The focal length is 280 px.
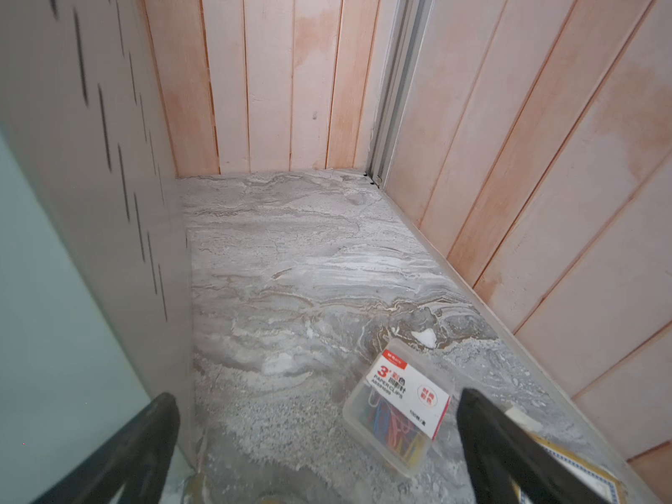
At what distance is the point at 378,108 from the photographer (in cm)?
49.2

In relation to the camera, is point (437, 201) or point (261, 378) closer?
point (261, 378)

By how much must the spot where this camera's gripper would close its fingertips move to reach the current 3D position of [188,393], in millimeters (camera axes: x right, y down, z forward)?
(-83, 34, 75)

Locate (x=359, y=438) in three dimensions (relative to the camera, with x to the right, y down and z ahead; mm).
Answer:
(14, 114, 189)

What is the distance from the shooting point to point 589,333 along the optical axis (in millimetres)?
273

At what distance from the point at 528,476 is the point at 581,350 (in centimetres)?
27.9

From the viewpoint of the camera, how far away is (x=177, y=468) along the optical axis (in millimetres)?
148

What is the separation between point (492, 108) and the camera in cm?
33.5

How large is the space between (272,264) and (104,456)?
23.4cm

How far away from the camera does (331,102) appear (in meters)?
0.458

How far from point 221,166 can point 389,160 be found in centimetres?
29.3

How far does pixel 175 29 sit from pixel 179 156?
0.509 ft

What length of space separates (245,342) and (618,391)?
1.024 feet

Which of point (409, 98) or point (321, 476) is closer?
point (321, 476)

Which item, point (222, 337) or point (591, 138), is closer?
point (222, 337)

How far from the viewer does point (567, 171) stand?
0.906ft

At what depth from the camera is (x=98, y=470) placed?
60 millimetres

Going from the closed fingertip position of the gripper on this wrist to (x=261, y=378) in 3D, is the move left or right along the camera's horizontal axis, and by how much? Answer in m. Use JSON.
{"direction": "left", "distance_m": 0.047}

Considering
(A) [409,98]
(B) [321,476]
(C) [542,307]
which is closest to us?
(B) [321,476]

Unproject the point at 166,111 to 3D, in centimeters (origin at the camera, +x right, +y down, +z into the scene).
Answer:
(-24.3, -18.7, 37.8)

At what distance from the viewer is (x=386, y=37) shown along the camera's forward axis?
43.1cm

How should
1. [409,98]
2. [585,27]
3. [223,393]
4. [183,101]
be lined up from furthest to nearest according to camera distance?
[409,98] > [183,101] > [585,27] > [223,393]

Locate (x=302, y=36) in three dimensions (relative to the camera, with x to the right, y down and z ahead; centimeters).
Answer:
(-5.0, -28.7, 39.2)

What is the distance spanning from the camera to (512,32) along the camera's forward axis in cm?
30.6

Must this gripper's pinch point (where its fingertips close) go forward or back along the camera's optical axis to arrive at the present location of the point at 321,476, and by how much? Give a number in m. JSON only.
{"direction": "forward", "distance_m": 0.076}

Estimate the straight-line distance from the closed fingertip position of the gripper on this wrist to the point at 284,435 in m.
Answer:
0.111

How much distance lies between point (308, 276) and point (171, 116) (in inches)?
12.15
